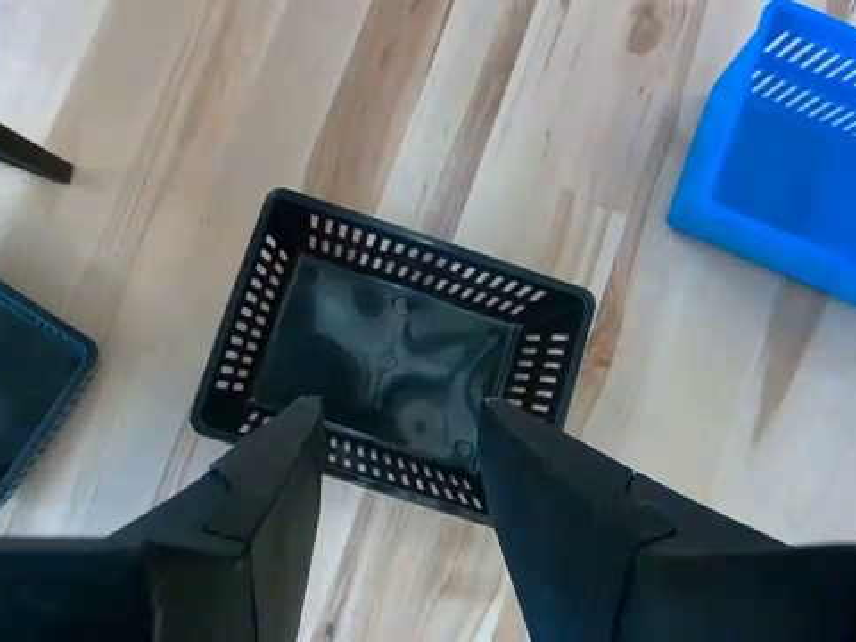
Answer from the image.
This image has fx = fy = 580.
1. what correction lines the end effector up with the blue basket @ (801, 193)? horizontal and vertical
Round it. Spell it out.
twenty-four centimetres right / two centimetres up
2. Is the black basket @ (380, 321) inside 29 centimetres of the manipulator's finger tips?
yes
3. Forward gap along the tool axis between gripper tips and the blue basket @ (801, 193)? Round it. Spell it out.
twenty-four centimetres
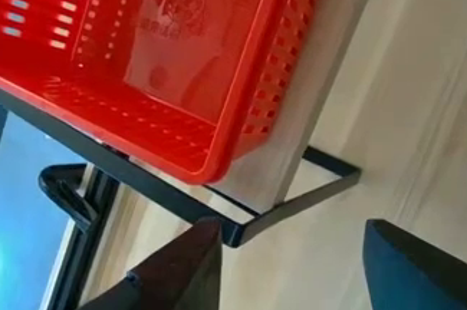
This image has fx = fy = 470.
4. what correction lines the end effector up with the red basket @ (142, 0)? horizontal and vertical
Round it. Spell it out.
seven centimetres left / five centimetres up
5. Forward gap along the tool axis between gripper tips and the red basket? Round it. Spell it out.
sixteen centimetres
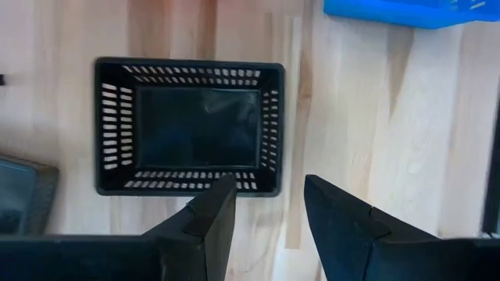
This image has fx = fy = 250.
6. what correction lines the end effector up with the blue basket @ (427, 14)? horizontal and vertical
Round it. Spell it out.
fourteen centimetres right / nine centimetres up
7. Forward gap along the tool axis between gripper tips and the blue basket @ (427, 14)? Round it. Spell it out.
fourteen centimetres
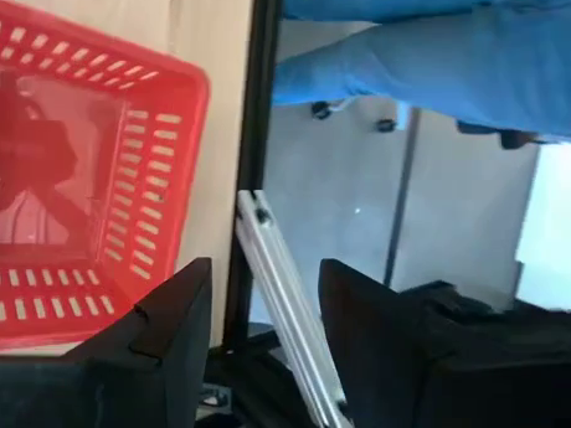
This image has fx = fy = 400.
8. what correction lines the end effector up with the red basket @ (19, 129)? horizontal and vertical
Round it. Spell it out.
eleven centimetres left / three centimetres up
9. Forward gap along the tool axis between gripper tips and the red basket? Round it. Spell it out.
nine centimetres
